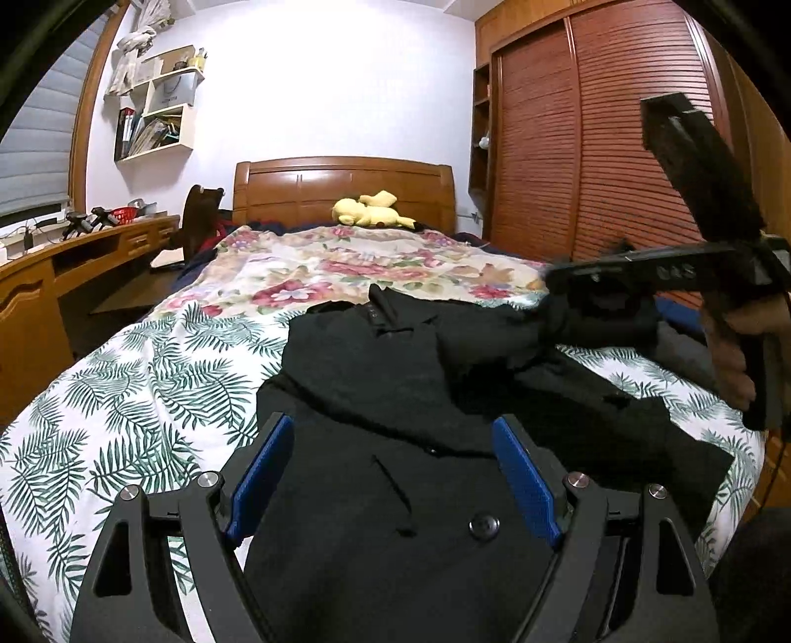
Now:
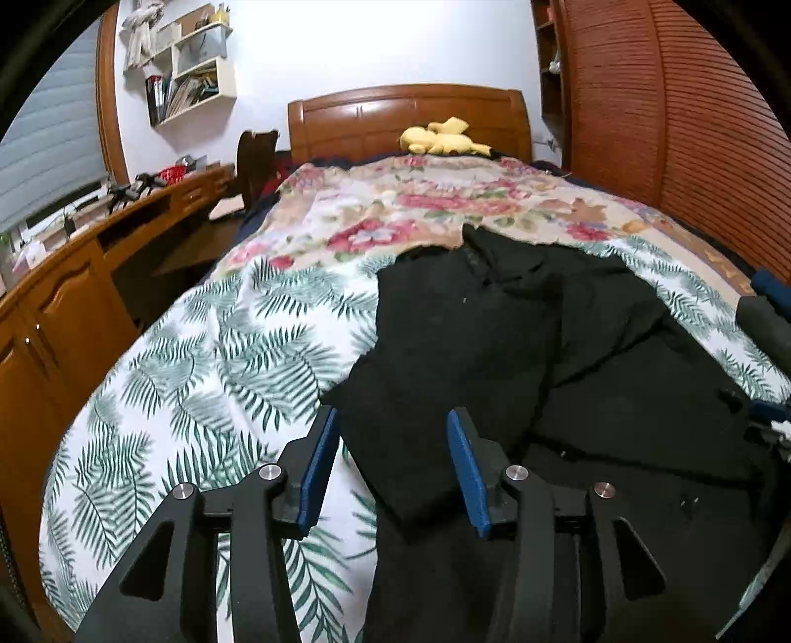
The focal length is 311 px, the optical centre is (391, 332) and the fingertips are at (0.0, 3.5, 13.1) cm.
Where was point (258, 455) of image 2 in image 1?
[176, 444]
